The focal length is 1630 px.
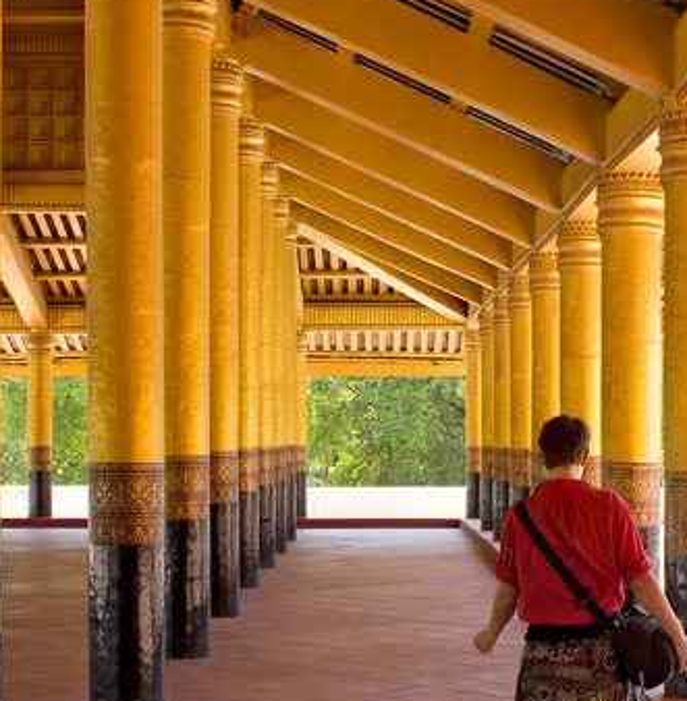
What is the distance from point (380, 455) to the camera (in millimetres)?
52610

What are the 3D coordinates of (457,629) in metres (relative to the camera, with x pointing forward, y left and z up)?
(12.28, -0.87, -2.12)

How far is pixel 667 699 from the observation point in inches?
318

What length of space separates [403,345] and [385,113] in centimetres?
1979

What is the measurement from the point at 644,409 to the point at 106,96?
13.2 ft

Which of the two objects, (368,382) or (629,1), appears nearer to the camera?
(629,1)

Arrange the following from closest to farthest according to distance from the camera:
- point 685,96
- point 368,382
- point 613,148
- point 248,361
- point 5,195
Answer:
point 685,96 → point 613,148 → point 248,361 → point 5,195 → point 368,382

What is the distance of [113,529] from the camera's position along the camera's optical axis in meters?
8.42

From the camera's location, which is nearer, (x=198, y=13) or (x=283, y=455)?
(x=198, y=13)

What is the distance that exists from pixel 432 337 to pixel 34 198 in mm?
15054

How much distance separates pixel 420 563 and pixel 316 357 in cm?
1414

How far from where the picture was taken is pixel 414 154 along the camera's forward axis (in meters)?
15.8

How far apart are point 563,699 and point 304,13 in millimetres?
7282

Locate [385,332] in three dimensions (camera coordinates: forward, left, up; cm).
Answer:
(3140, -80, 34)

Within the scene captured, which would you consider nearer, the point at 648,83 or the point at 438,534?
the point at 648,83

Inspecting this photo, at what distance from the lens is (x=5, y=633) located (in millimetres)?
12237

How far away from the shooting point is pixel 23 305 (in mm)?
25491

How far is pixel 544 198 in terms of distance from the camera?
1367 centimetres

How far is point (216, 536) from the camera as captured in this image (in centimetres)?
1271

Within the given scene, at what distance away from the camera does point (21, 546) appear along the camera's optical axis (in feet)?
72.7

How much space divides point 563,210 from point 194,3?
4.04 m

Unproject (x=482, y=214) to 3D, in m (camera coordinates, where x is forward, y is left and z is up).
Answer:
(16.31, -1.39, 1.36)

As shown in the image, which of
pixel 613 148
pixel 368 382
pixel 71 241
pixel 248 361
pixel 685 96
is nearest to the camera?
pixel 685 96
